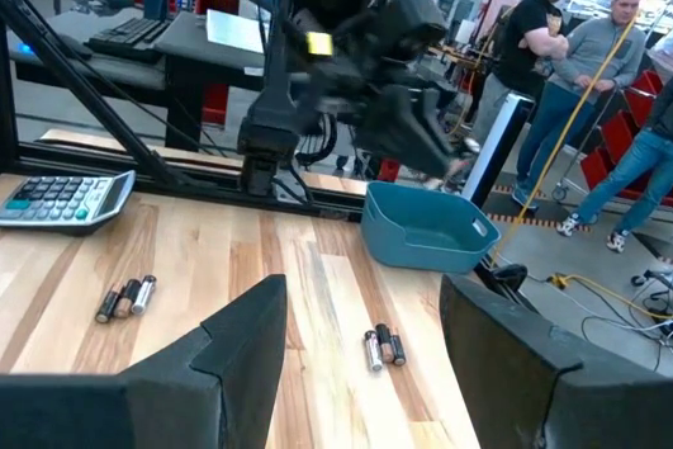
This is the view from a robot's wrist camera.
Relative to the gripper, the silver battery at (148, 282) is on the left.
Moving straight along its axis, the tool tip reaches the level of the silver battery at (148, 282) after 30.4 cm.
